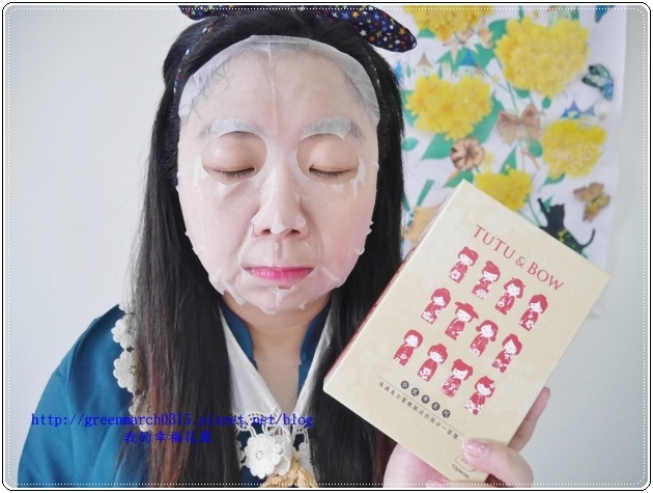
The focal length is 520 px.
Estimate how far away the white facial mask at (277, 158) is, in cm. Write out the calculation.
Endpoints: (273, 36), (273, 314)
True size ≈ 19.2 cm
Size in the image = 314 - 36 = 278 px
Distance from the camera = focal length * true size / size in the image = 520 * 19.2 / 278 = 35.9 cm
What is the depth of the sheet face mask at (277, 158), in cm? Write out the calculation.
Endpoints: (273, 36), (273, 315)
True size ≈ 19.3 cm
Size in the image = 315 - 36 = 279 px
Distance from the camera = focal length * true size / size in the image = 520 * 19.3 / 279 = 36.0 cm
